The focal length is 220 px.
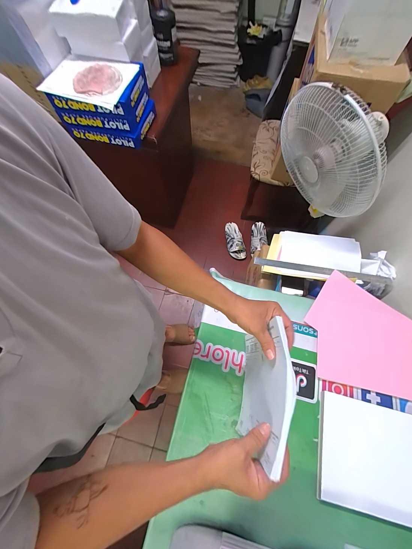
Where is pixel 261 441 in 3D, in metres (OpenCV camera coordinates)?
(0.082, 0.246, 0.321)

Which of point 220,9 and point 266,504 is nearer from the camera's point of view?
point 266,504

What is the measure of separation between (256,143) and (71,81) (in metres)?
1.01

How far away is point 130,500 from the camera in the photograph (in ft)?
0.91

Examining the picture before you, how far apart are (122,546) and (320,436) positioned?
1.26 metres

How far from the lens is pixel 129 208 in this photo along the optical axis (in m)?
0.33

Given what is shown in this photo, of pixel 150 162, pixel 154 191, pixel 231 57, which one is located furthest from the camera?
pixel 231 57

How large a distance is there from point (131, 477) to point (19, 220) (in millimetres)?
349

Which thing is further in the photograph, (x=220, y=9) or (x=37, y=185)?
(x=220, y=9)

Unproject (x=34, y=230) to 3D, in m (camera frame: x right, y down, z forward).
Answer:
(-0.147, -0.038, 0.186)

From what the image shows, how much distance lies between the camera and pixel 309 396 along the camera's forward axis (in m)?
0.57

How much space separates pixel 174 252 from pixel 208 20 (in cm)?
244.9

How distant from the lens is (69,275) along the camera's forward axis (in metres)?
0.21

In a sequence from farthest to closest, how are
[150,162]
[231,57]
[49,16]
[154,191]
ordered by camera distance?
[231,57] → [154,191] → [150,162] → [49,16]

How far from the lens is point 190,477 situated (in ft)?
0.98

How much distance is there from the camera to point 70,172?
224mm

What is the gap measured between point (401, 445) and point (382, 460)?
0.06 m

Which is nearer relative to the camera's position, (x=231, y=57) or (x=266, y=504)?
(x=266, y=504)

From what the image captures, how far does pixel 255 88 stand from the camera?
2197 mm

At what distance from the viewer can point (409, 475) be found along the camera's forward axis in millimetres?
493

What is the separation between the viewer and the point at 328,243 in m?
0.85

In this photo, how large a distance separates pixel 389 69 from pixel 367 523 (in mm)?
1269

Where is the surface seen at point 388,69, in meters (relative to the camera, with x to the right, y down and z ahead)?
(0.604, -0.680, 0.721)
